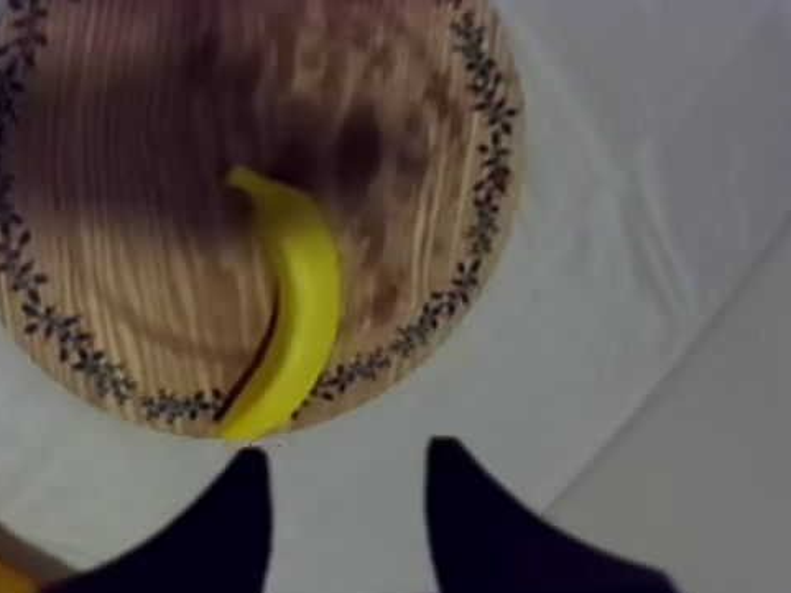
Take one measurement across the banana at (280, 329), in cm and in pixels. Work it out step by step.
Actual span ≈ 12.5 cm
Edge pixels: (277, 426), (285, 186)
Apparent span = √((285 - 277)² + (426 - 186)²) = 240 px
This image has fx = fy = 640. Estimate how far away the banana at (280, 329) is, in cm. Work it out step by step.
Distance from the camera = focal length · actual span / apparent span = 640 · 12.5 / 240 = 33.3 cm
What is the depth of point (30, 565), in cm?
35.2
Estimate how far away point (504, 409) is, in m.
0.461
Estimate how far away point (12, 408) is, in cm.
30.7
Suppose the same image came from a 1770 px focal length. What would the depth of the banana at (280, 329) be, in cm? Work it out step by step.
Distance from the camera = focal length · actual span / apparent span = 1770 · 12.5 / 240 = 92.2 cm
